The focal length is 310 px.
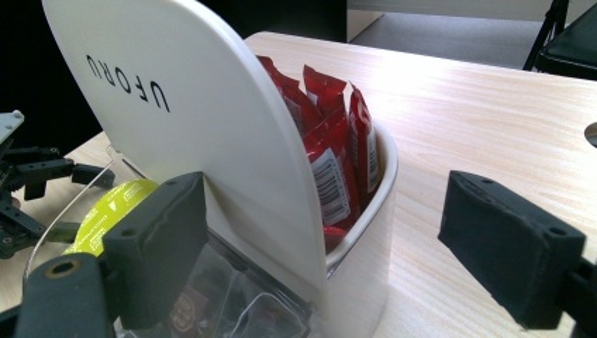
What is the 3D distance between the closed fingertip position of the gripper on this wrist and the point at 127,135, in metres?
0.09

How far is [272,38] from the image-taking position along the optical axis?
0.57m

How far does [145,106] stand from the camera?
0.352 ft

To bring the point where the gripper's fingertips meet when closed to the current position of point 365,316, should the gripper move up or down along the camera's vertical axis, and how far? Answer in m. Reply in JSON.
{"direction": "down", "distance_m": 0.071}

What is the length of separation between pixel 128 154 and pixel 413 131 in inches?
10.47

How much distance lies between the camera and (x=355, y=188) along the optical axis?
129 millimetres

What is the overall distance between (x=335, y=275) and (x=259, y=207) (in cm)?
3.3

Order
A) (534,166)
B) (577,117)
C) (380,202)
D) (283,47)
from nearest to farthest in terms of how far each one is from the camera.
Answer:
(380,202)
(534,166)
(577,117)
(283,47)

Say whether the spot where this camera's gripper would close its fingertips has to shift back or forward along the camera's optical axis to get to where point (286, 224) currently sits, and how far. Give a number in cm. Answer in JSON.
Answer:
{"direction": "back", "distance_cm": 3.0}

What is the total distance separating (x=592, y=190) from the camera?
0.770 ft

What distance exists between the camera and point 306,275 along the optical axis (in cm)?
9.0

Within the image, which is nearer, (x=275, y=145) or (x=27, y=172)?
(x=275, y=145)

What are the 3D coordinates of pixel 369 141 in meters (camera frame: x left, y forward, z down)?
(-0.027, 0.115, -0.010)

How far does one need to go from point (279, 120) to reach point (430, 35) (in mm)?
1817

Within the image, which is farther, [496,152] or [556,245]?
[496,152]

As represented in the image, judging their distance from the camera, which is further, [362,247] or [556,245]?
[362,247]

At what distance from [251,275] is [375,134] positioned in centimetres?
7.9

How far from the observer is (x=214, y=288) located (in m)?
0.13

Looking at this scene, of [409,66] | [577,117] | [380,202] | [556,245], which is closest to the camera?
[556,245]

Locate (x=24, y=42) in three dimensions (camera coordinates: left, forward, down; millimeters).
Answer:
(596, 664, -274)

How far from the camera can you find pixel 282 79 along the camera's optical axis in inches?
5.54

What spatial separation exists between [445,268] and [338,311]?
13.9cm

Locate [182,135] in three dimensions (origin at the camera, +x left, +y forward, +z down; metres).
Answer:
(0.033, 0.086, -0.009)

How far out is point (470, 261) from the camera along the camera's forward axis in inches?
3.30

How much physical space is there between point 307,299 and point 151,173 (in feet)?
0.31

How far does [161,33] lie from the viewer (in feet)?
0.24

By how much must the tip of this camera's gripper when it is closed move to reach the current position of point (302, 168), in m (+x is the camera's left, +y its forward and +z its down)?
(0.008, -0.047, -0.007)
